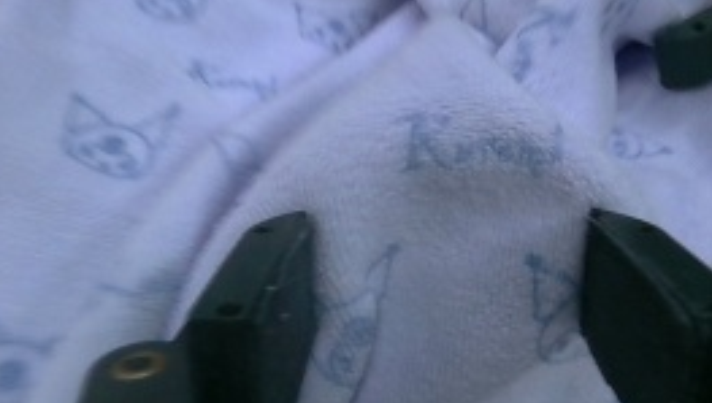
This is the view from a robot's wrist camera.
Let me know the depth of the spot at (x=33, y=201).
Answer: About 146 millimetres
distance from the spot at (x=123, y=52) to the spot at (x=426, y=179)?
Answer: About 117 millimetres
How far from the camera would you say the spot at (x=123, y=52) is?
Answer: About 175 millimetres
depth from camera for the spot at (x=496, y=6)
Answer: About 165 millimetres
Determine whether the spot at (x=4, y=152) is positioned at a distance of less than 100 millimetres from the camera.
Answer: No
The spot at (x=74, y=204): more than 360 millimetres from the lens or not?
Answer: No
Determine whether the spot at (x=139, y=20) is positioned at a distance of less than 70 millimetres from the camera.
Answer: No
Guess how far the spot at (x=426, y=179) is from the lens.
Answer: About 98 millimetres
